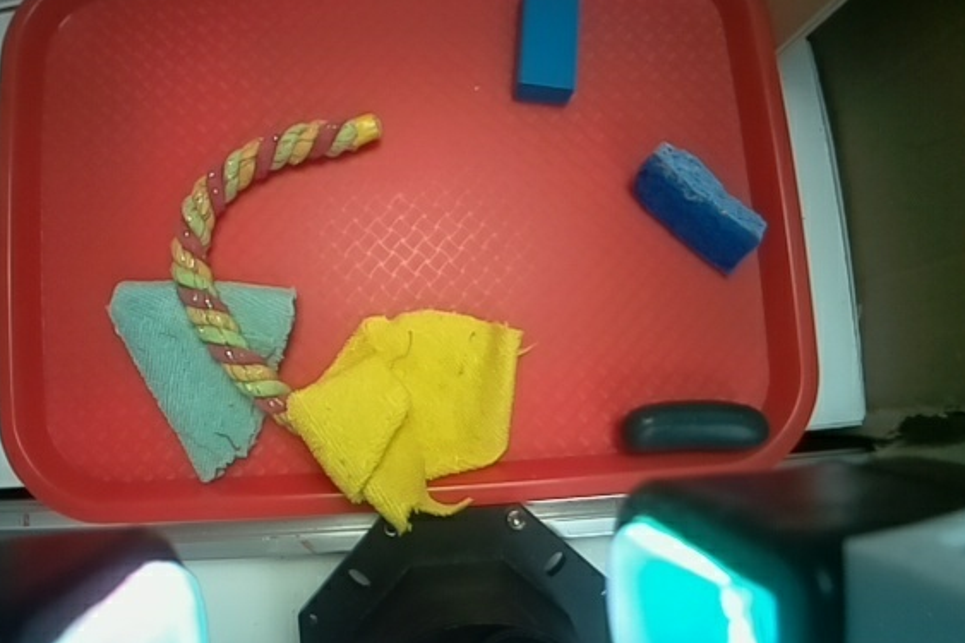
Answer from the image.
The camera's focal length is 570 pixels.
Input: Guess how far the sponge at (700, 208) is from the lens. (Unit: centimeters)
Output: ~25.4 centimeters.
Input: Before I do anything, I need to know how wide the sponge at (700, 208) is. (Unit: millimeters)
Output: ~31 millimeters.
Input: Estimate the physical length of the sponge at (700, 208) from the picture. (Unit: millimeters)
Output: ~65 millimeters.
